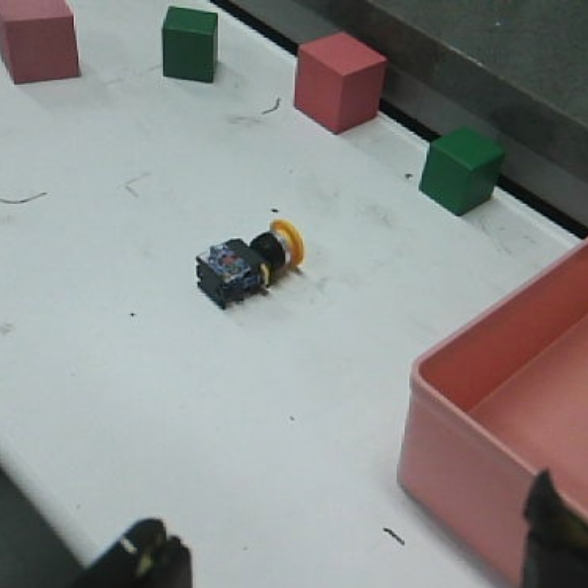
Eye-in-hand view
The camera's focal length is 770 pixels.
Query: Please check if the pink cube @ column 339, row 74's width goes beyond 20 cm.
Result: No.
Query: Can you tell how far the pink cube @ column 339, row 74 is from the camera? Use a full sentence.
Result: The camera is separated from the pink cube @ column 339, row 74 by 68.8 cm.
